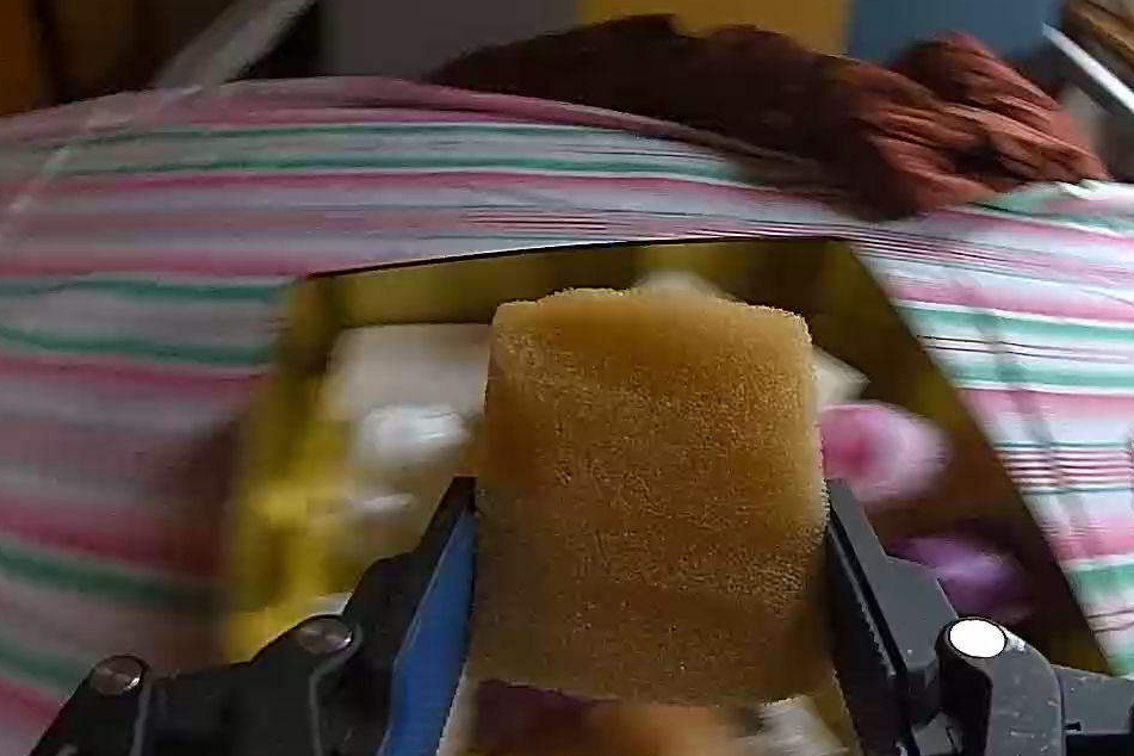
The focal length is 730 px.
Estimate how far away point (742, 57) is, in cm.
53.3
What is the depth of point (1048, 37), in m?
1.02
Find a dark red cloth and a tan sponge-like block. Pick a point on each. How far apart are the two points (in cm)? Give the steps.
Dark red cloth: pixel (931, 131), depth ≈ 50.4 cm
Tan sponge-like block: pixel (652, 513), depth ≈ 10.2 cm
Gap in the image plane ≈ 26.3 cm
Depth gap = 50.4 − 10.2 = 40.2 cm
Total distance = √(gap in the image plane² + depth gap²) = √(26.3² + 40.2²) = 48.0 cm
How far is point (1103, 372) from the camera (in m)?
0.39
